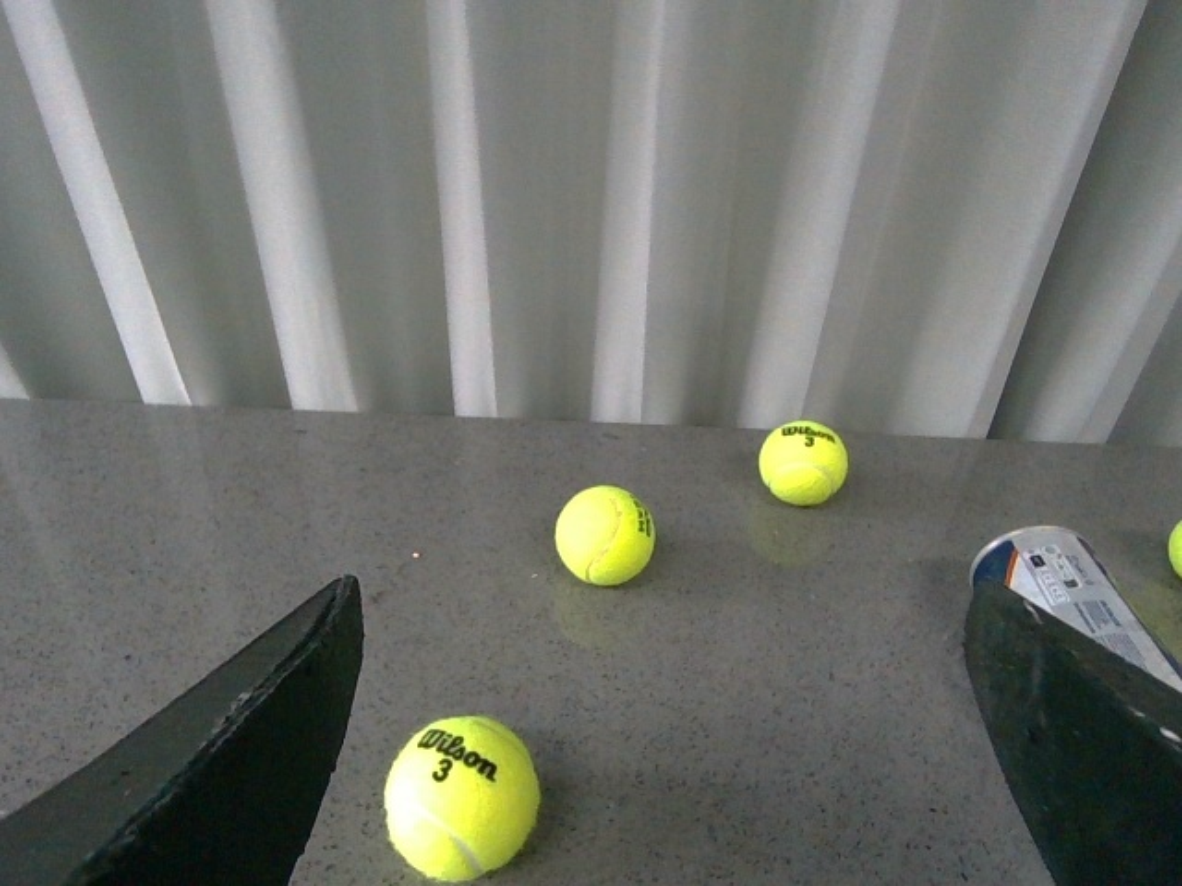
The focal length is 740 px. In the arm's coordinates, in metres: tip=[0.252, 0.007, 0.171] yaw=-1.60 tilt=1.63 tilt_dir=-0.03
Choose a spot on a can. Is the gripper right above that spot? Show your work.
Can: pixel (1044, 563)
Spot straight below the gripper: below the picture
Offset right in the picture: about 0.245 m
Offset up in the picture: about 0.249 m
Picture right, in the arm's axes = (cos(yaw), sin(yaw)) = (cos(-1.60), sin(-1.60)) = (-0.029, -1.000)
Picture up, in the arm's axes = (-sin(yaw), cos(yaw)) = (1.000, -0.029)
Move = offset right * picture right + offset up * picture up = 0.245 * (-0.029, -1.000) + 0.249 * (1.000, -0.029) = (0.242, -0.252) m
Goal = tip + move = (0.252, 0.007) + (0.242, -0.252) = (0.494, -0.245) m
Distance to move = sqrt(0.242^2 + (-0.252)^2) = 0.349 m
Lined up (within 0.02 m)? 0.349 >= 0.02, so no
